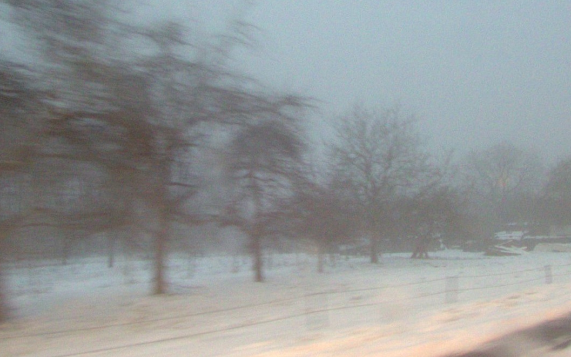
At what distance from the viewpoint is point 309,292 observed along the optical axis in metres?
14.0

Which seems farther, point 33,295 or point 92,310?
point 33,295

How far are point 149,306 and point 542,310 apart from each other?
25.2 ft

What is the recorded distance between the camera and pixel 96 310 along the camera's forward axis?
445 inches

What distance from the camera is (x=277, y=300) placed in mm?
11765

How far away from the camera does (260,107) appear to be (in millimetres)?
14632

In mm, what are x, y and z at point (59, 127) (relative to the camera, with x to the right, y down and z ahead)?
(-3940, -858, 9139)

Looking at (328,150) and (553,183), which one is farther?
(553,183)

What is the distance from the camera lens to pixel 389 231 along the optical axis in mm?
33767

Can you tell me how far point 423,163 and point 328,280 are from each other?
11.8 meters

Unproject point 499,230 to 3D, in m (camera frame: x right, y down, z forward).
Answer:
(20.98, 5.06, 54.64)

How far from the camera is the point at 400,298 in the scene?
962 centimetres

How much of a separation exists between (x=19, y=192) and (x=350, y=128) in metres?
23.6

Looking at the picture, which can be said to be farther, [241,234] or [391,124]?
[391,124]

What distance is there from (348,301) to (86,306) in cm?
601

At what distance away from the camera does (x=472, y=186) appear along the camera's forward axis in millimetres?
30519

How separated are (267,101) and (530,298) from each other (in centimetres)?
730

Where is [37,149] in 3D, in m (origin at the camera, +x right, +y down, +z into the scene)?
(-4.32, -0.49, 9.07)

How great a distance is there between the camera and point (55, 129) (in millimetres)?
9237

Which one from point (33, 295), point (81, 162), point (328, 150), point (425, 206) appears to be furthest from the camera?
point (425, 206)

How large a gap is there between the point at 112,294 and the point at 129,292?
51cm

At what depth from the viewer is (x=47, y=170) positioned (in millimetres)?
8654

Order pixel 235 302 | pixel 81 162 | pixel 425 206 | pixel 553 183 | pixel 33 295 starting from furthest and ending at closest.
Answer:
pixel 553 183 → pixel 425 206 → pixel 33 295 → pixel 235 302 → pixel 81 162
